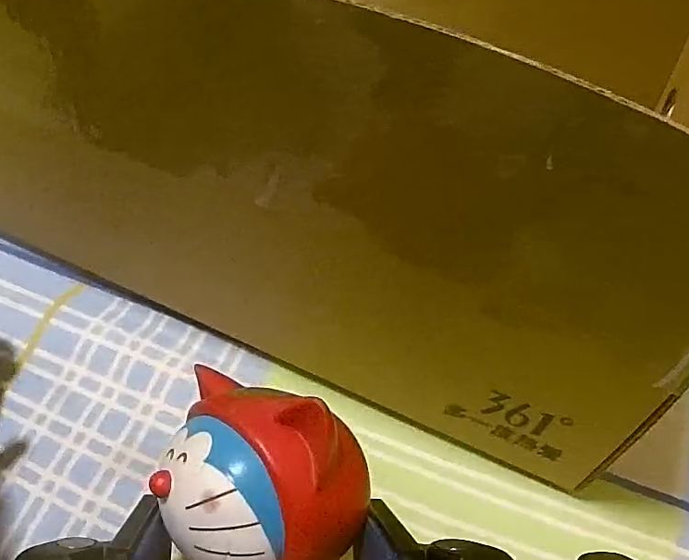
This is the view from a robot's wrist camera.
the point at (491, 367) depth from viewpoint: 17cm
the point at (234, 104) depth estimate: 14cm
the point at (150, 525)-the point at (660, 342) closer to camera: the point at (150, 525)
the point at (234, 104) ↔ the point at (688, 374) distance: 12cm
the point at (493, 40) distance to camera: 33cm
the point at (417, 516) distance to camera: 19cm
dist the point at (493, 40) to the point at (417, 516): 24cm
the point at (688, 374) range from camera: 14cm
